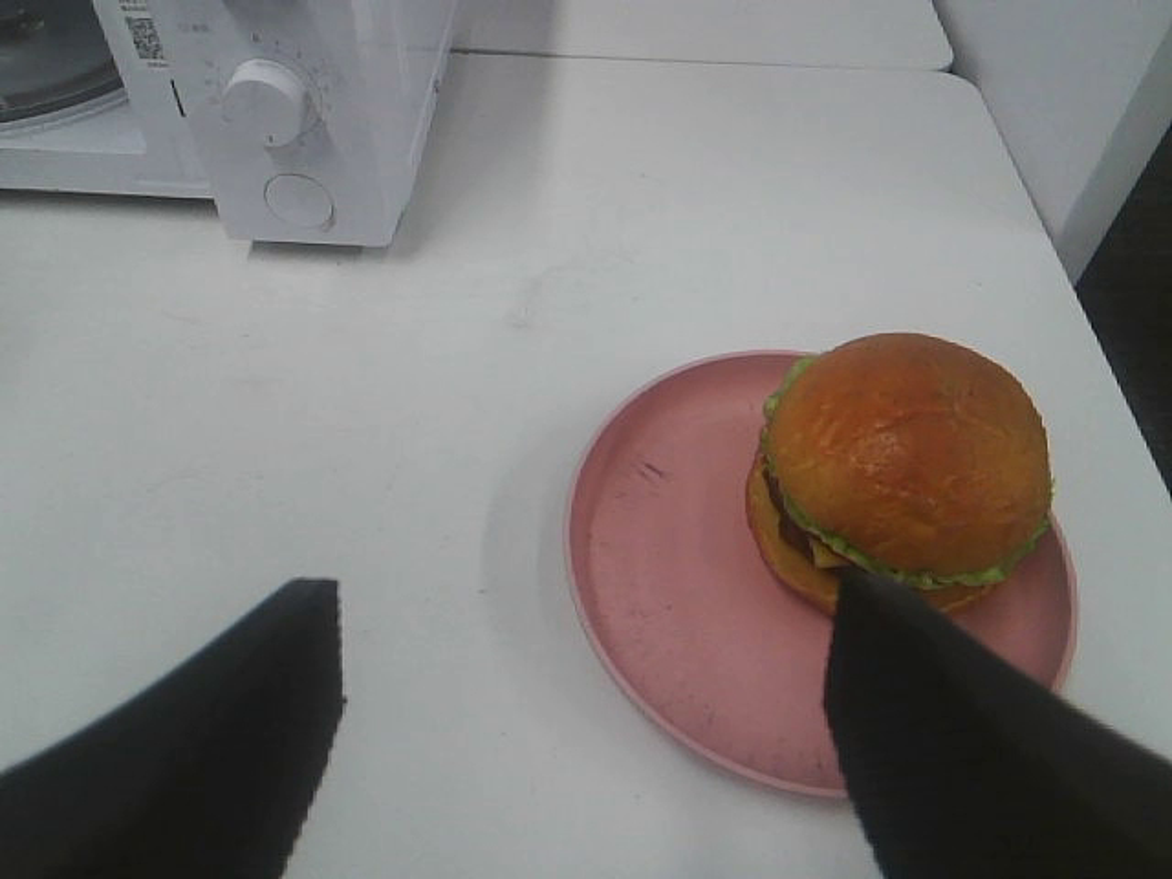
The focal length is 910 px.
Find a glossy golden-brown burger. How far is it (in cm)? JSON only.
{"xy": [901, 467], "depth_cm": 31.9}
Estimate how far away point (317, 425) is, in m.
0.455
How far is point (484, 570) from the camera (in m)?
0.403
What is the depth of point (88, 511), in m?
0.418
